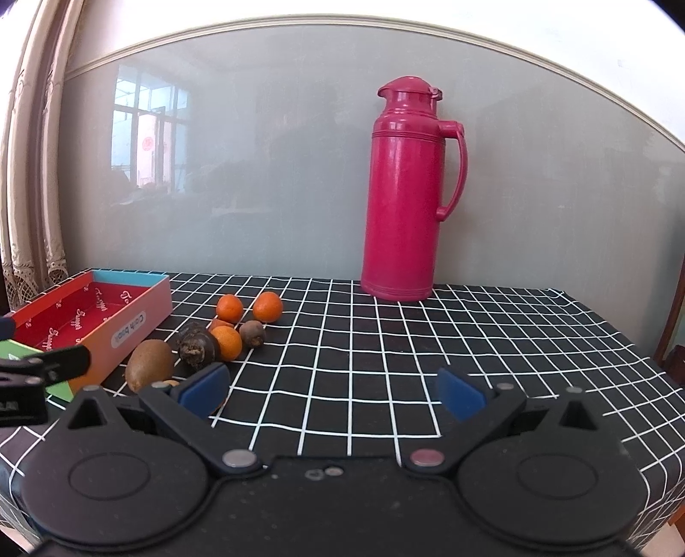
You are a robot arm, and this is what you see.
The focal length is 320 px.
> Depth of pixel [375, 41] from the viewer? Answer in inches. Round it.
approx. 19 inches
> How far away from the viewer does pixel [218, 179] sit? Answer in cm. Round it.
approx. 59 centimetres
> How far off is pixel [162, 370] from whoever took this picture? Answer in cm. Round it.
approx. 26 centimetres
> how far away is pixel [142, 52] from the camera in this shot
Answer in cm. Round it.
approx. 48 centimetres
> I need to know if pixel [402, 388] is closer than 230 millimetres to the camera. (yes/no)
no
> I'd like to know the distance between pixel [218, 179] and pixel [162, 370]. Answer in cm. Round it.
approx. 45 centimetres
